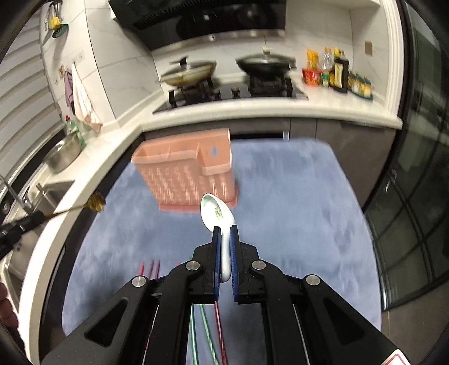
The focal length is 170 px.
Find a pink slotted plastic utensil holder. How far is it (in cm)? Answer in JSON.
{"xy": [185, 174], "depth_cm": 29.9}
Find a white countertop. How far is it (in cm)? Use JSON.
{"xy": [93, 168], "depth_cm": 49.4}
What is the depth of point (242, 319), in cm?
21.1
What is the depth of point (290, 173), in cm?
40.8
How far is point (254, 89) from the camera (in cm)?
76.8
